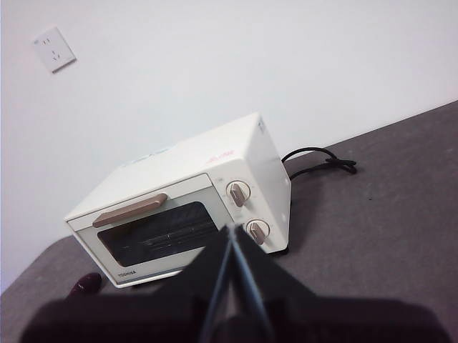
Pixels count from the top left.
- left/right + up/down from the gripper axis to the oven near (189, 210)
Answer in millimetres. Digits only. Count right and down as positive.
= -72, 179
